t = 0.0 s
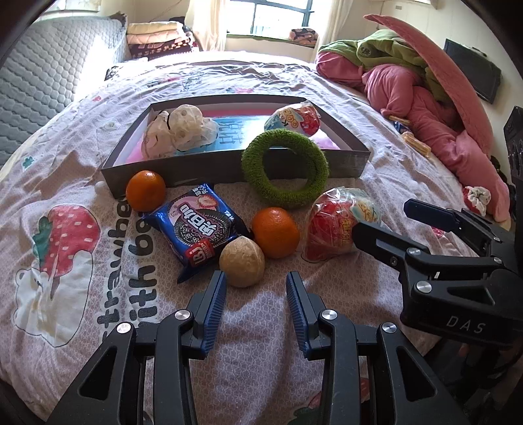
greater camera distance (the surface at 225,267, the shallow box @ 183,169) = shallow box @ 183,169
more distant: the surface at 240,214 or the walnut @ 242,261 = surface at 240,214
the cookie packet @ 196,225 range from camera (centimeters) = 14.1
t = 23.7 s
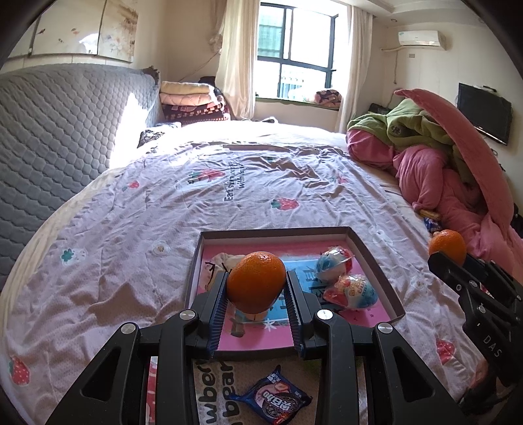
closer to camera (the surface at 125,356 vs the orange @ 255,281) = surface at 125,356
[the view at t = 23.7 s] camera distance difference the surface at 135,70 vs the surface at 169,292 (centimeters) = 72.9
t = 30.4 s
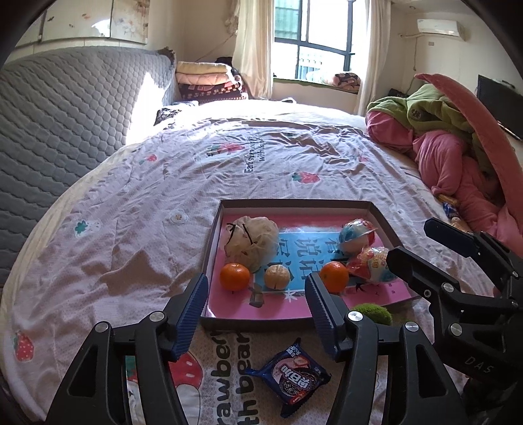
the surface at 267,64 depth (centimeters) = 192.7
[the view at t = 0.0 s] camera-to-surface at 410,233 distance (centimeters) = 17.6
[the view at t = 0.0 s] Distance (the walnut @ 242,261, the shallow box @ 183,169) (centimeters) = 10.6
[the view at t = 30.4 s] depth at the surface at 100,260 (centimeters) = 26.2
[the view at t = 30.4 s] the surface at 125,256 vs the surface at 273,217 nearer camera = surface at 125,256
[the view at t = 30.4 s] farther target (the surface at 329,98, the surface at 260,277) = surface at 329,98
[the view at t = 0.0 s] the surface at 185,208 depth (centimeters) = 14.6
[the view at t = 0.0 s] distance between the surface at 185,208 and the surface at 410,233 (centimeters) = 22.4
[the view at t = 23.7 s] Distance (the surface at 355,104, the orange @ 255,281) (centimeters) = 316.3
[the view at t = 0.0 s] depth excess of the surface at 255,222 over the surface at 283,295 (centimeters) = 2.0
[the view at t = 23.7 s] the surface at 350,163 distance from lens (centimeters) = 78.7
